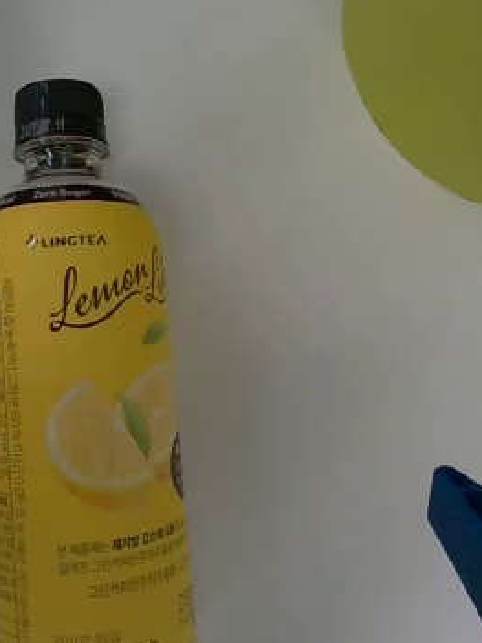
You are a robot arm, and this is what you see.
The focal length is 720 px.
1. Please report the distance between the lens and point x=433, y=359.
About 32.1 centimeters.
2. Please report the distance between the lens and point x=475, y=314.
About 33.0 centimeters.
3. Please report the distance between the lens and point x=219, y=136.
About 29.3 centimeters.
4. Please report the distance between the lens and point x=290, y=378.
About 29.7 centimeters.
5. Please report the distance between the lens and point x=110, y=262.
About 21.0 centimeters.
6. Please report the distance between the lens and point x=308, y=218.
About 30.5 centimeters.
